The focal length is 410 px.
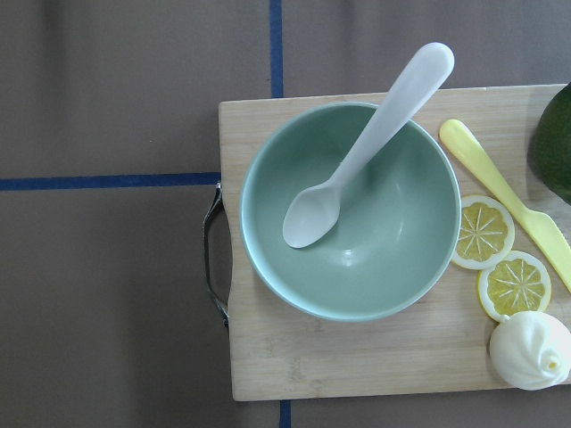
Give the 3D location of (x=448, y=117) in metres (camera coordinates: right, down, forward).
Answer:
(0.126, -0.075, 0.322)

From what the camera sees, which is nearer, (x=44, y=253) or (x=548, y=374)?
(x=548, y=374)

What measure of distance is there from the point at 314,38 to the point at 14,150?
10.44 inches

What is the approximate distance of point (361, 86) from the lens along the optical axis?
1.109ft

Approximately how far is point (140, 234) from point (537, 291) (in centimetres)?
32.1

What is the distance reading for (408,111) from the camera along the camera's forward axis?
9.47 inches

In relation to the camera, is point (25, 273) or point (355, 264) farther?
point (25, 273)

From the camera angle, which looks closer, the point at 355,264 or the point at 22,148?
the point at 355,264

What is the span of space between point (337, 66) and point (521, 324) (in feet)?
0.798

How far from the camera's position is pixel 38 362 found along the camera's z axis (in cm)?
34.4

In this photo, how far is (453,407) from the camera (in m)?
0.339

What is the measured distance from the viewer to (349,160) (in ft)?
0.859

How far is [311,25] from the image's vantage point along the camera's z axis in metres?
0.339

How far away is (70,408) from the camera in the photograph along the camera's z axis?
1.127 feet

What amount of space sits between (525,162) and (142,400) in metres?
0.365

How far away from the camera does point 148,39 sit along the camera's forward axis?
34.0 cm

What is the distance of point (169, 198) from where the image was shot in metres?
0.342

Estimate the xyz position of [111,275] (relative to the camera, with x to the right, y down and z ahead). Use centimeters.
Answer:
(-14.5, 5.3, 34.3)

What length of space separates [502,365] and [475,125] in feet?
0.599

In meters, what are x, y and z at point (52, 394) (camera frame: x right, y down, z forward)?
(-0.196, 0.152, 0.344)

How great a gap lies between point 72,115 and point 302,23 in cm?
20.4
